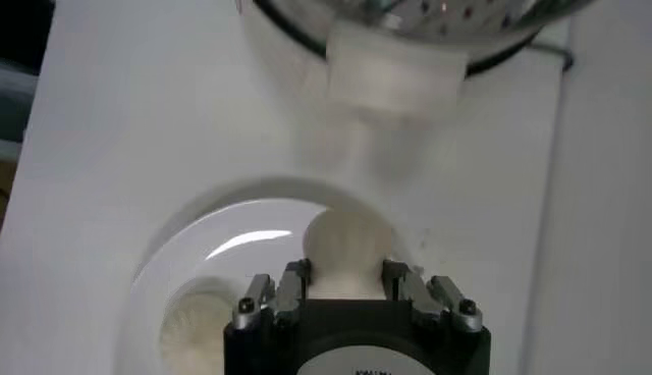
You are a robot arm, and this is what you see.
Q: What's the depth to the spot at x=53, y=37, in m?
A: Around 0.349 m.
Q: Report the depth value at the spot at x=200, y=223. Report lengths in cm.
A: Around 33.9 cm.
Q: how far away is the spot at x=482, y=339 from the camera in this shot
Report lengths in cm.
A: Around 14.3 cm.
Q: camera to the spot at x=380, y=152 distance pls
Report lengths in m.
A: Around 0.388 m.
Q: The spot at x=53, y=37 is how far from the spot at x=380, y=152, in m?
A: Around 0.367 m.
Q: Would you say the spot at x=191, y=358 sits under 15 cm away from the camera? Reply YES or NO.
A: NO.
